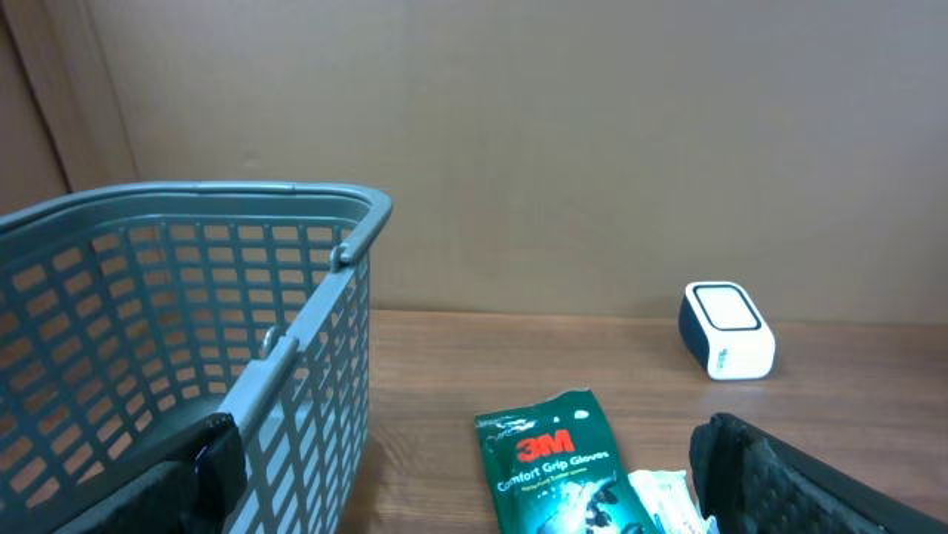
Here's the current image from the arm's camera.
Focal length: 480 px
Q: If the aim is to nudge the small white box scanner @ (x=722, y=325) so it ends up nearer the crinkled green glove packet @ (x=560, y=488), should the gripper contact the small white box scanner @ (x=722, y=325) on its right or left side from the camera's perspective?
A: right
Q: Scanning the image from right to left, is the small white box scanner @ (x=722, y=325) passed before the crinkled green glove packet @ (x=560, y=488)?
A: yes
